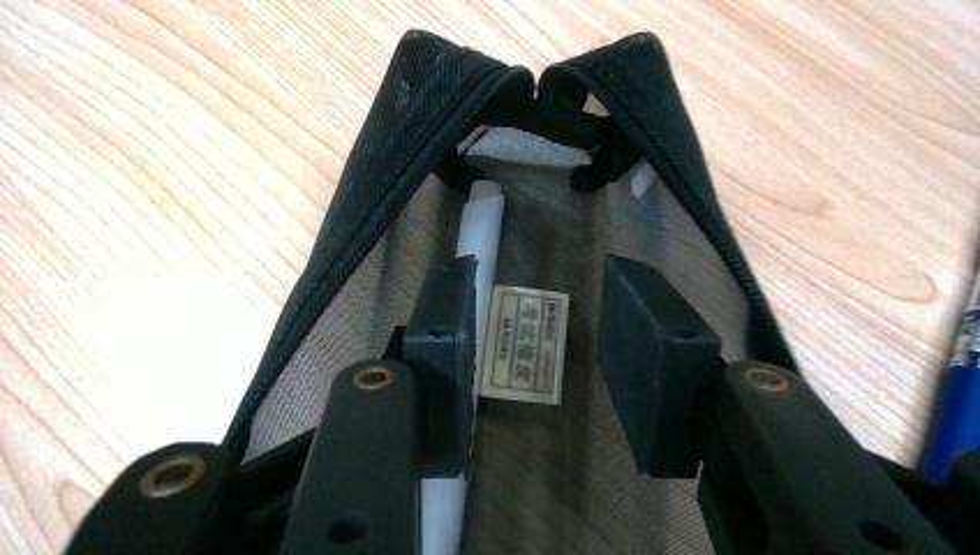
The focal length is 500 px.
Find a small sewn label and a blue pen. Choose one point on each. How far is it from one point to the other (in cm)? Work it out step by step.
Small sewn label: pixel (528, 345), depth ≈ 14.8 cm
Blue pen: pixel (953, 405), depth ≈ 14.4 cm
Offset across the image ≈ 12.4 cm
Depth offset = 14.8 - 14.4 = 0.4 cm
Distance = √(offset across the image² + depth offset²) = √(12.4² + 0.4²) = 12.4 cm
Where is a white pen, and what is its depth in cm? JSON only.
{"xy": [479, 232], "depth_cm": 15.4}
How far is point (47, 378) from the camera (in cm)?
15.2
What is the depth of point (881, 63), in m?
0.18
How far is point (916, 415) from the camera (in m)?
0.15
